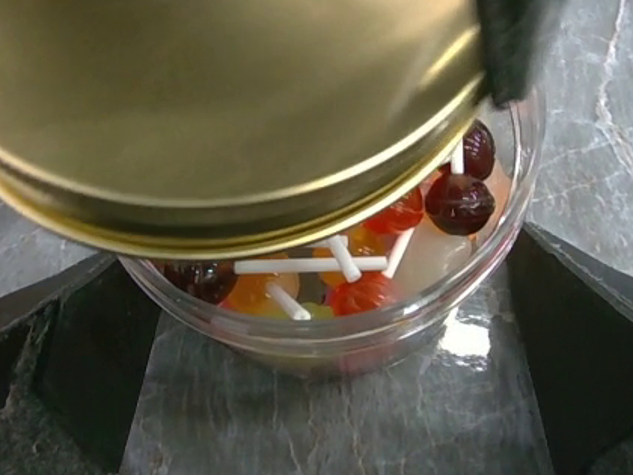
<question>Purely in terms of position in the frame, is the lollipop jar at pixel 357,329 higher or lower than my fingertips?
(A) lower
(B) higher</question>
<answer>A</answer>
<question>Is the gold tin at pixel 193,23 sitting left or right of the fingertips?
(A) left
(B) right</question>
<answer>A</answer>
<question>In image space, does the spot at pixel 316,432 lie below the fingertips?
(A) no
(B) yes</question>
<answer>B</answer>
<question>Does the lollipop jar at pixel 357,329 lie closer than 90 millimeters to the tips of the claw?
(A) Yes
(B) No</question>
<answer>A</answer>
